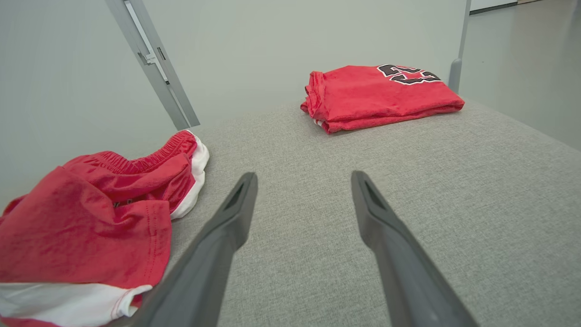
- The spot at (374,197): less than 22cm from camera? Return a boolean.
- True
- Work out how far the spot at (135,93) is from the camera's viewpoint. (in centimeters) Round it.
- Looks like 70cm.
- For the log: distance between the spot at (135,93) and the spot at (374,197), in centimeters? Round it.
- The distance is about 81cm.
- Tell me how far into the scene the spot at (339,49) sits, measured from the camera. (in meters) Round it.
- 0.74m from the camera.
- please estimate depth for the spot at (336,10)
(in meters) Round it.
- It's roughly 0.68m from the lens.
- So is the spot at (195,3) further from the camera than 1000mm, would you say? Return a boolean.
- False
